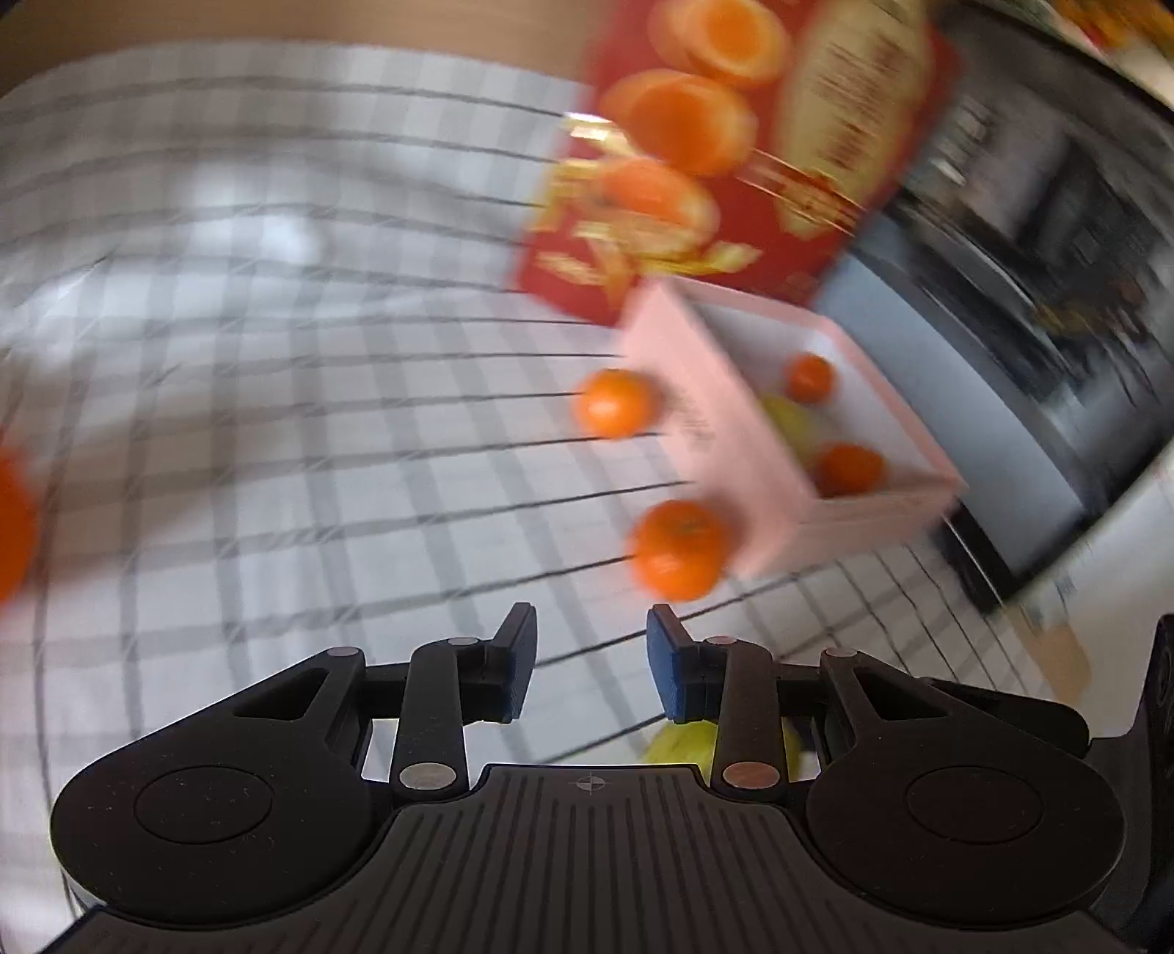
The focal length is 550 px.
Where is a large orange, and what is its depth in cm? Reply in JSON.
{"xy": [679, 541], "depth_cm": 23.6}
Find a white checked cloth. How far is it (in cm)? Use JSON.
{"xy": [287, 419], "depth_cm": 24.5}
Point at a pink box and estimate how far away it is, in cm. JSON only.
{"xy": [772, 514], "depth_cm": 26.3}
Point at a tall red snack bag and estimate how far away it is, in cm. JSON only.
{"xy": [735, 133], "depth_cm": 29.6}
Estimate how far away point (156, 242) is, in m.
0.221
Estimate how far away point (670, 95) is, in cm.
27.9
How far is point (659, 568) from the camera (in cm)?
23.7
